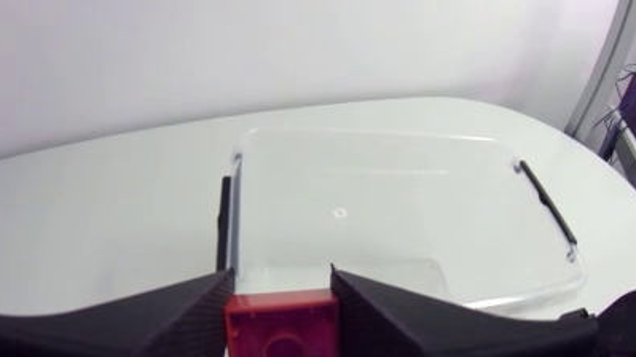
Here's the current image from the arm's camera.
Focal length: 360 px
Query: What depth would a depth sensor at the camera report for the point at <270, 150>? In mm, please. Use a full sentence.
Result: The point at <270, 150> lies at roughly 314 mm from the camera.
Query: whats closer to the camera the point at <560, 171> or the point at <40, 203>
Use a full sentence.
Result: Depth-wise, of the point at <560, 171> and the point at <40, 203>, the nearer is the point at <40, 203>.
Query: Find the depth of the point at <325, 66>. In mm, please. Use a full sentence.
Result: The point at <325, 66> is at a depth of 659 mm.
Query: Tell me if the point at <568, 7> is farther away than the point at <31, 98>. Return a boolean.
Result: True
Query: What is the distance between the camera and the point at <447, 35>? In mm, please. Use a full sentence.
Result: The camera is separated from the point at <447, 35> by 722 mm.
